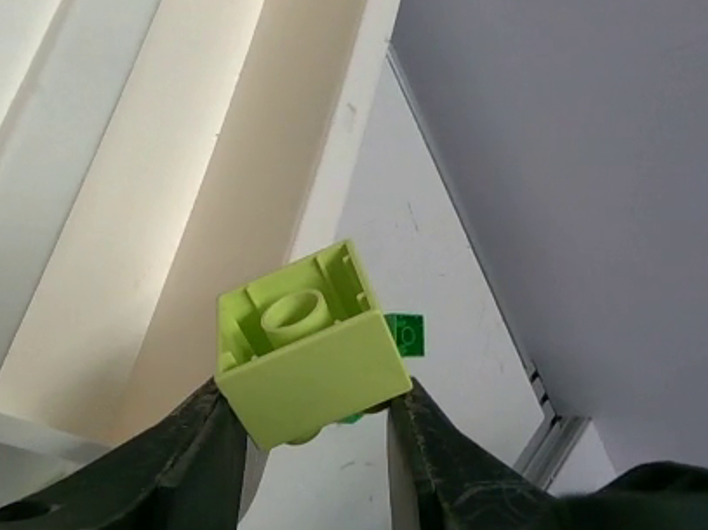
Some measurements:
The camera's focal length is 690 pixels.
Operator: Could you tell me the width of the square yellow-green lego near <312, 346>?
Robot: approx. 3.4 centimeters
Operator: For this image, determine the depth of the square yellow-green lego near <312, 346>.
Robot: approx. 12.6 centimeters
